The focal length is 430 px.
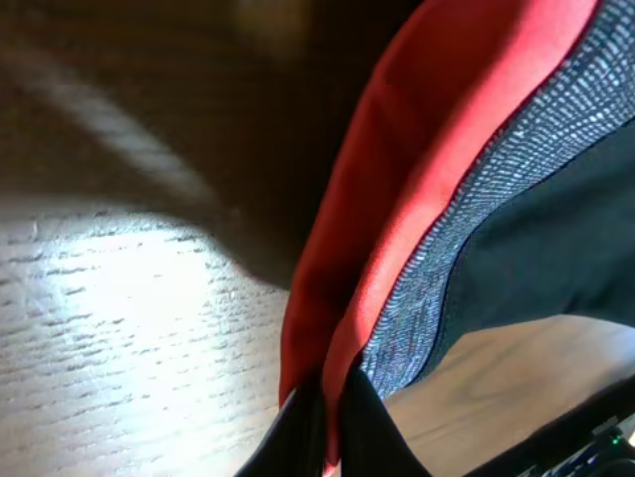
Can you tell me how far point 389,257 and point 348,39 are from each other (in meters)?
0.04

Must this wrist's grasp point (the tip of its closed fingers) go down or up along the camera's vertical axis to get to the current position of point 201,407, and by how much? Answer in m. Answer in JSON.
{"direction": "down", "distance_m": 0.019}

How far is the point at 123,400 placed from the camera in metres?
0.12

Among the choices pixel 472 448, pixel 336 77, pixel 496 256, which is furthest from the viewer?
pixel 472 448

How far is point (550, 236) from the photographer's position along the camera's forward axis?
0.591 ft

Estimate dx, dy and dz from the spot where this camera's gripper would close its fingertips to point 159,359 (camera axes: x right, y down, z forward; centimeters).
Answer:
(-4.2, -0.2, 1.8)

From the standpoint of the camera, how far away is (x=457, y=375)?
21.8 cm

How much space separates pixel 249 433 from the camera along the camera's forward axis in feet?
0.51

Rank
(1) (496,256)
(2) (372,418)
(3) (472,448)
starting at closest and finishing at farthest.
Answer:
(2) (372,418), (1) (496,256), (3) (472,448)

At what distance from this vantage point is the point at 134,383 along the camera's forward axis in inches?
4.49

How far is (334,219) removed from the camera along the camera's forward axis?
9.7 cm

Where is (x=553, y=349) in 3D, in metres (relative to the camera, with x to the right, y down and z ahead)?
(0.153, 0.071, 0.273)

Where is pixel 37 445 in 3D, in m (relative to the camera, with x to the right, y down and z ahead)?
(-0.072, 0.053, 0.110)

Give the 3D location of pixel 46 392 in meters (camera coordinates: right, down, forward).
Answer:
(-0.064, 0.037, 0.102)

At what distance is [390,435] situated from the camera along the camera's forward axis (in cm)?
6.4

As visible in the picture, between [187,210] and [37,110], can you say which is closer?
[37,110]

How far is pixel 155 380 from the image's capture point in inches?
4.62

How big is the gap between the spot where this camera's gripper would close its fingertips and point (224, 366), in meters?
0.04

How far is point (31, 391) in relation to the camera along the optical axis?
0.10 metres

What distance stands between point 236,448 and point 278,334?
0.189 ft

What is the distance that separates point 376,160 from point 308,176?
0.02m

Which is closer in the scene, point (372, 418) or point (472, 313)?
point (372, 418)

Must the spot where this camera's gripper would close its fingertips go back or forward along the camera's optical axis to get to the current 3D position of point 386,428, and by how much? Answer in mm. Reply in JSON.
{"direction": "back", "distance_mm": 29}

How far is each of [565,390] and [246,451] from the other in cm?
31.1

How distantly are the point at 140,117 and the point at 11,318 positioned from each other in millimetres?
50

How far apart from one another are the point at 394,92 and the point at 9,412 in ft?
0.37

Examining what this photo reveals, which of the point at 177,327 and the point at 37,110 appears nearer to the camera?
the point at 37,110
